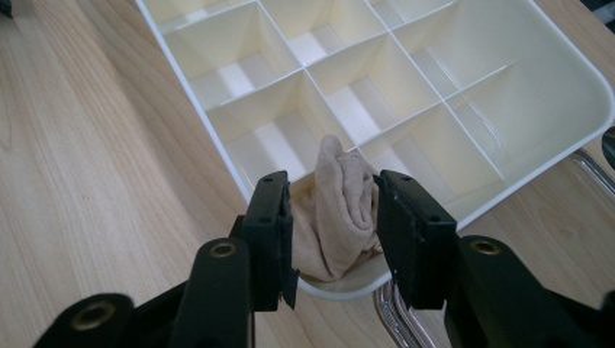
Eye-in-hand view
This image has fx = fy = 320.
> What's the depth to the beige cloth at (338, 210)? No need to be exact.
Roughly 15 centimeters.
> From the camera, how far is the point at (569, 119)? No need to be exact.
Estimated at 18 centimeters.
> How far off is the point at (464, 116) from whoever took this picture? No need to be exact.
It's about 23 centimeters away.
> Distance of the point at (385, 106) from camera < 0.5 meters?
Yep.
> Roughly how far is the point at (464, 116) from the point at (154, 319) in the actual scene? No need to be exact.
Straight line: 24 centimeters.
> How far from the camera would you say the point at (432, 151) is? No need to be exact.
Somewhere near 21 centimeters.
